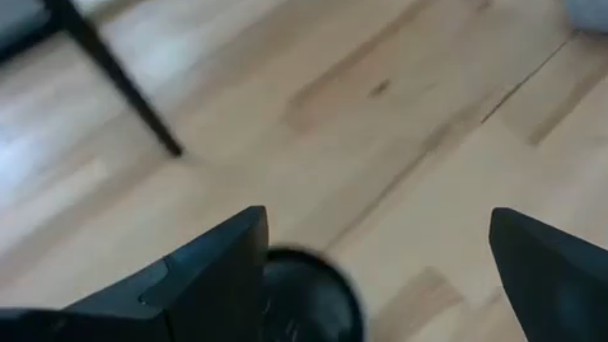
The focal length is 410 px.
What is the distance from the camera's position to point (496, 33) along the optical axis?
14.43 inches

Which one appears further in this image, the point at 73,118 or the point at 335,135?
the point at 73,118

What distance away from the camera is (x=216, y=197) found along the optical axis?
33.4cm

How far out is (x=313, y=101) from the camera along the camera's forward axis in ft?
1.186

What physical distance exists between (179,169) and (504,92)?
283 millimetres

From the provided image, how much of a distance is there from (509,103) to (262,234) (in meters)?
0.305

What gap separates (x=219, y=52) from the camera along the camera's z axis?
15.75 inches

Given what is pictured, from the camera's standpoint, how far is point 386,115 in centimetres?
34.6

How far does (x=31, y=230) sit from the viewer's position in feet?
1.128

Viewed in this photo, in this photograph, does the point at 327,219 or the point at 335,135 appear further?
the point at 335,135

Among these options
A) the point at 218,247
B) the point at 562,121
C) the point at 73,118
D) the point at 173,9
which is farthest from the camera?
the point at 173,9

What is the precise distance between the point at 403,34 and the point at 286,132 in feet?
0.489

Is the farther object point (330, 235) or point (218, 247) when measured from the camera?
point (330, 235)

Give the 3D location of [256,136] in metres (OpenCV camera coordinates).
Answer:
(-0.040, -0.029, 0.354)

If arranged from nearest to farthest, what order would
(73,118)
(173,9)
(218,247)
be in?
(218,247)
(73,118)
(173,9)

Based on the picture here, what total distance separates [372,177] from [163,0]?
0.299 metres

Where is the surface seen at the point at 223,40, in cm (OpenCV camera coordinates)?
(-7.8, -12.9, 40.7)

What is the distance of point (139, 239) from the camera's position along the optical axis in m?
0.328

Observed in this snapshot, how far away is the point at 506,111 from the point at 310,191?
0.584 feet

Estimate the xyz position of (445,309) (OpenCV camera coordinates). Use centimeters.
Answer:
(9.6, 9.4, 27.5)

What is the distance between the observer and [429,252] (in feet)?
0.959

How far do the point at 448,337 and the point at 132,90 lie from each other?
0.265 m

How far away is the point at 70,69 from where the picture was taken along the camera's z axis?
0.414 metres
